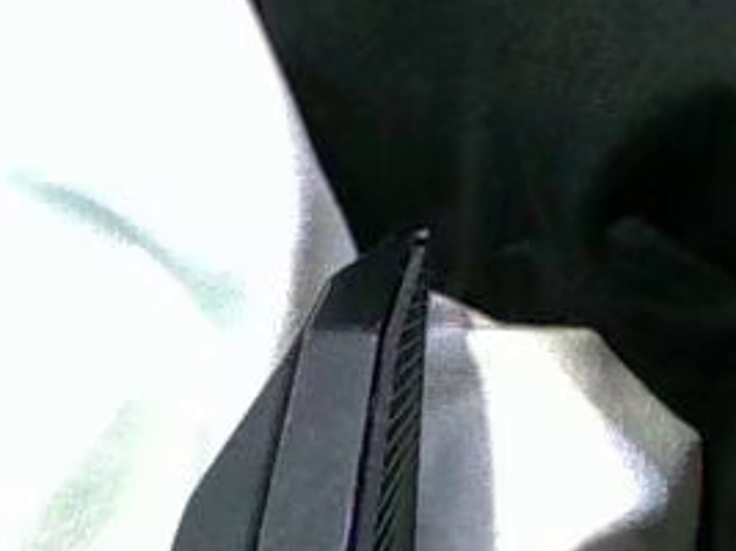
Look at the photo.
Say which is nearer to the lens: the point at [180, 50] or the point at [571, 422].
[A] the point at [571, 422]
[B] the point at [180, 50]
A
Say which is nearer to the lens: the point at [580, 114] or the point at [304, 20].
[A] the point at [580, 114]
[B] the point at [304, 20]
A
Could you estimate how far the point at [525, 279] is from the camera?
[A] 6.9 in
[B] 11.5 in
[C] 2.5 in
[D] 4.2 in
D
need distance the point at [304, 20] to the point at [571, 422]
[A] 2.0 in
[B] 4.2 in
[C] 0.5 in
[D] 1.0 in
A
